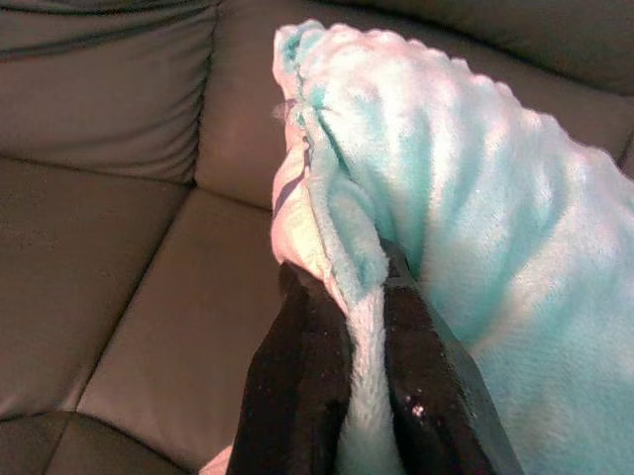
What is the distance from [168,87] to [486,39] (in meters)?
0.387

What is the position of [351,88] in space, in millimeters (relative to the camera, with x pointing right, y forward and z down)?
(9, 114, -42)

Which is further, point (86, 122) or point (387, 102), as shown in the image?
point (86, 122)

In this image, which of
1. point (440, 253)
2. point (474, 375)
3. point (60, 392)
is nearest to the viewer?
point (474, 375)

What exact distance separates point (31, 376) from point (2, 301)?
74 millimetres

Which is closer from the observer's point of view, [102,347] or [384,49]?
[384,49]

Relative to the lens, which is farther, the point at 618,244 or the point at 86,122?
the point at 86,122

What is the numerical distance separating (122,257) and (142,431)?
0.179 meters

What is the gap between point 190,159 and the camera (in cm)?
51.6

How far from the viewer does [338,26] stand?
0.510 feet

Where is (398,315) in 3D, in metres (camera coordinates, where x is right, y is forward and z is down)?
(0.013, 0.066, 0.013)

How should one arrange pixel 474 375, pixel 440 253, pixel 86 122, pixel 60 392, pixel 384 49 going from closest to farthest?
pixel 474 375
pixel 440 253
pixel 384 49
pixel 60 392
pixel 86 122

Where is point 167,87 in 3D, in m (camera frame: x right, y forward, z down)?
(-0.179, 0.472, -0.177)

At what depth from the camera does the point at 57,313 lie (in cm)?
37.4

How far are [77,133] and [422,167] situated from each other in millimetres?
466

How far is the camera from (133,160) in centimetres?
48.0

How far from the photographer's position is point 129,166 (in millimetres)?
480

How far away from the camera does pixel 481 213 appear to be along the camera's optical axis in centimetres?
10.0

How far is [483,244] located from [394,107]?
0.147 ft

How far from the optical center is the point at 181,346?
397mm

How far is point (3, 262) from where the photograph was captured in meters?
0.380

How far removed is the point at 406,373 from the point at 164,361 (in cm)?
37.8

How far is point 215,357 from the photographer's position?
1.302 ft
